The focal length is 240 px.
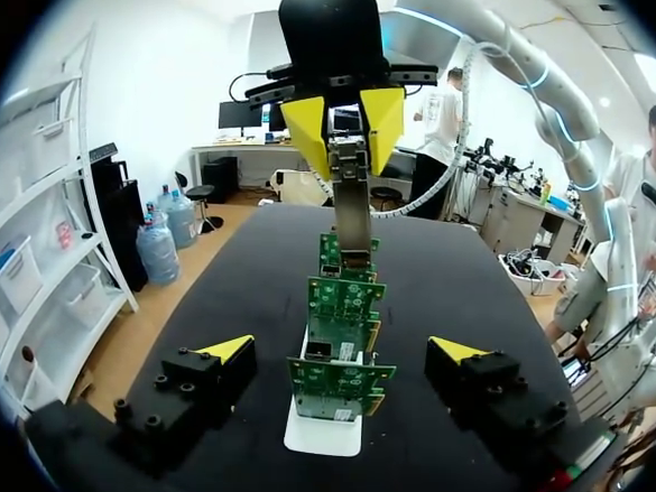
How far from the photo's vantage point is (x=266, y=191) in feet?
9.914

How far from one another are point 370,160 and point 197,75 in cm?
296.2

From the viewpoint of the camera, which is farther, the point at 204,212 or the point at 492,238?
the point at 204,212

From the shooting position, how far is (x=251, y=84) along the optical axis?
240.4 centimetres

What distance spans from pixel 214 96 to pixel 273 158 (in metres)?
1.185

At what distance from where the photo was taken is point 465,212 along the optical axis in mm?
2349

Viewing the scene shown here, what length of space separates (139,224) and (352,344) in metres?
1.654

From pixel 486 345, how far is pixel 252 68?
3.377 metres

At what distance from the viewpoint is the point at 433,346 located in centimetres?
8.9

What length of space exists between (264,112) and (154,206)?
1773mm

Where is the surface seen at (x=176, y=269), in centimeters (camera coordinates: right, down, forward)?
(-107.5, 15.6, 141.9)

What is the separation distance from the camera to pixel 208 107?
222.0cm

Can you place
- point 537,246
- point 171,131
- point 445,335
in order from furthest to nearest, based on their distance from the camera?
1. point 171,131
2. point 537,246
3. point 445,335

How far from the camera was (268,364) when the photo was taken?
0.878 ft

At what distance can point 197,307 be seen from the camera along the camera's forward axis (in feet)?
1.098

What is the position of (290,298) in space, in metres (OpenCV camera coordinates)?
(-0.061, 0.086, 0.377)

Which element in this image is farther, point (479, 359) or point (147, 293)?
point (147, 293)

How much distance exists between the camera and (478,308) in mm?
367

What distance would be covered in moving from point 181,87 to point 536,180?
413.1 cm

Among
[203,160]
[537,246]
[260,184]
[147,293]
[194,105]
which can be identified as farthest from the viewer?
[260,184]

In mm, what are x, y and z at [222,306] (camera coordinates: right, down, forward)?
(-171, 96, 345)

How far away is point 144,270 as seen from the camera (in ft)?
4.235

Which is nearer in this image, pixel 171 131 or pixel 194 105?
pixel 171 131
